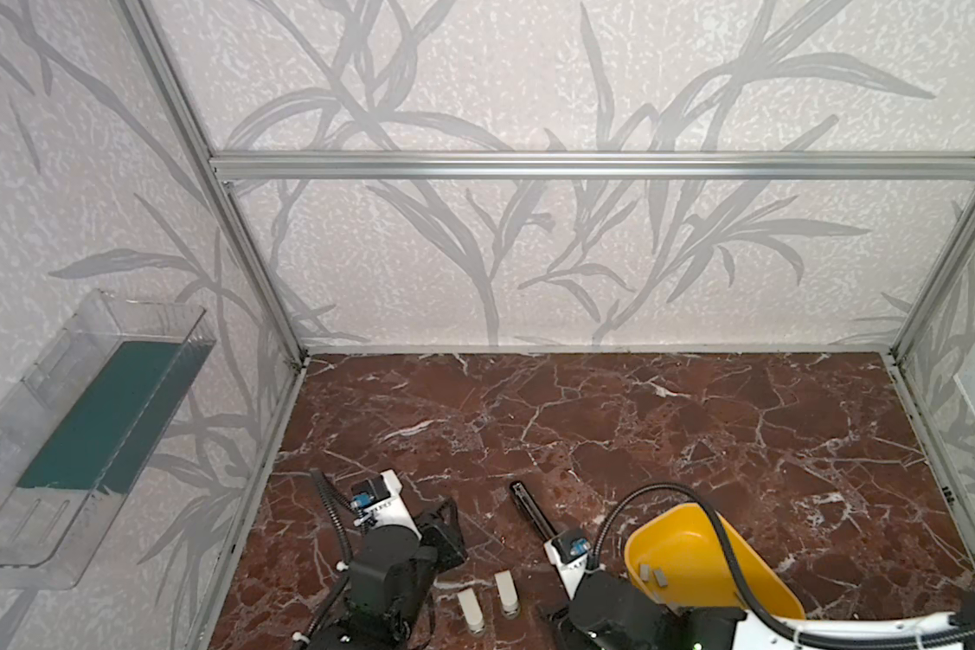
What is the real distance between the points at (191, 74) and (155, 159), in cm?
12.6
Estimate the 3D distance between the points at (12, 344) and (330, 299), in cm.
55.8
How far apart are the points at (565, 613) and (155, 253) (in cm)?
73.8
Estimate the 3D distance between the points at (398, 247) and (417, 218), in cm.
7.3
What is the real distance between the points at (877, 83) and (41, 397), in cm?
111.5
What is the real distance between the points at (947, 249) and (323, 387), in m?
1.13
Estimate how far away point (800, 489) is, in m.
1.05
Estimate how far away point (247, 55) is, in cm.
85.5
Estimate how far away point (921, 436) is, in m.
1.15
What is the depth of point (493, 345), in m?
1.28
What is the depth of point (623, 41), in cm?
85.4
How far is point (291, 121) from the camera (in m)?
0.93
